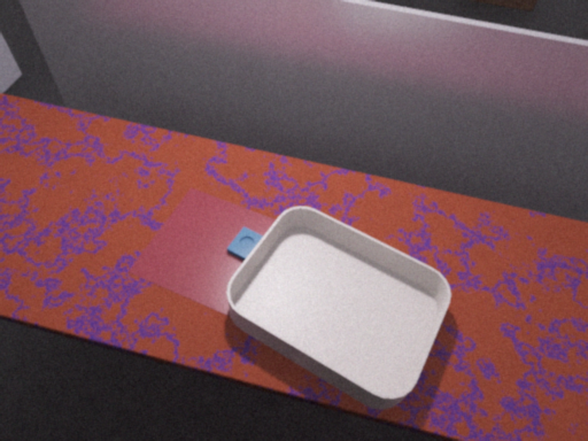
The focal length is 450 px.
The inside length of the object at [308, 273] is 35.6 centimetres.
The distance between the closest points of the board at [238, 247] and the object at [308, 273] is 0.8 centimetres.
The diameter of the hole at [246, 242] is 3.0 centimetres.
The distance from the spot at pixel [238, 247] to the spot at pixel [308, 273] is 15.5 centimetres.
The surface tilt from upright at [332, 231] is 0 degrees.
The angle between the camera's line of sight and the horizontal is 54 degrees.
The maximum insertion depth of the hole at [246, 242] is 0.5 centimetres.
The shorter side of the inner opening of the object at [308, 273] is 26.6 centimetres.
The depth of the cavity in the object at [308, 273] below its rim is 6.6 centimetres.
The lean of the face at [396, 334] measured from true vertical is 90 degrees.
